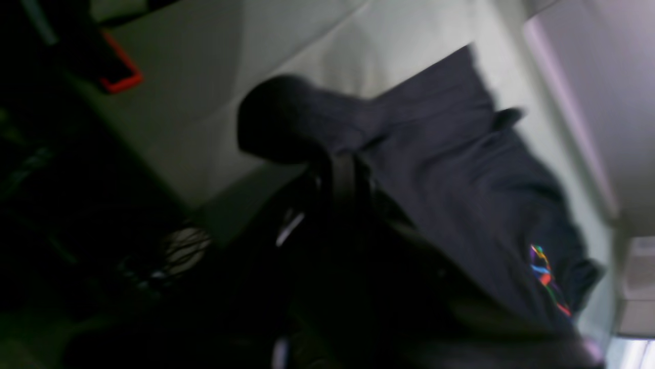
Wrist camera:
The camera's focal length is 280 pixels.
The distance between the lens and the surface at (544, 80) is 61 cm.
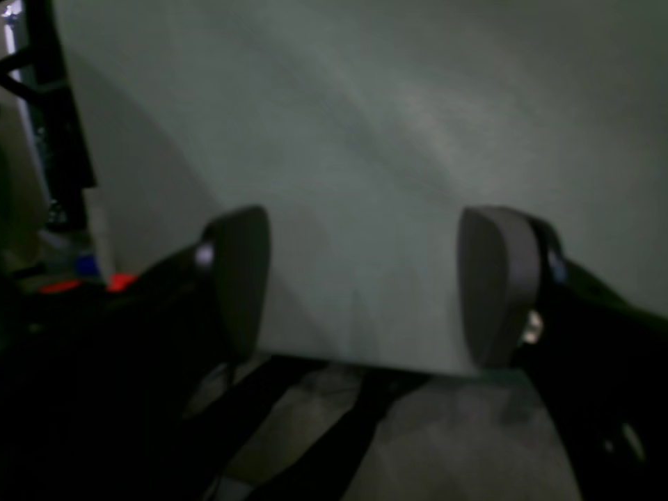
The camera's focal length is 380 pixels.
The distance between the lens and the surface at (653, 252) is 13 cm.
